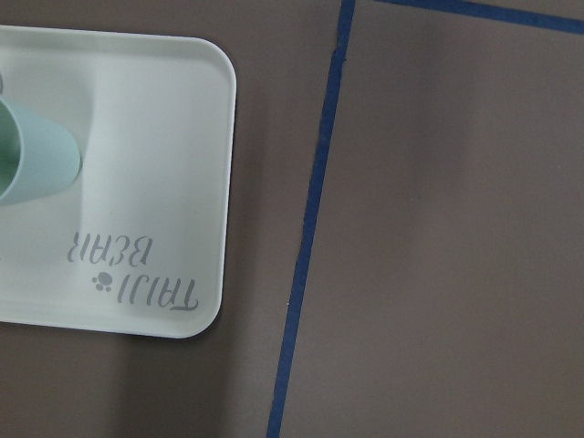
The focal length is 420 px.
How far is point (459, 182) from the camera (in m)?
0.318
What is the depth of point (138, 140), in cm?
32.2
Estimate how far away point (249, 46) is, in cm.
31.5
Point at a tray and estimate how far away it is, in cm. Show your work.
Pixel: (119, 253)
Endpoints: (100, 330), (119, 34)
Apparent span = √((119 − 100)² + (330 − 34)²) = 297 px
Actual span ≈ 22.6 cm
Distance from the camera = focal length × actual span ÷ apparent span = 420 × 22.6 ÷ 297 = 32.0 cm
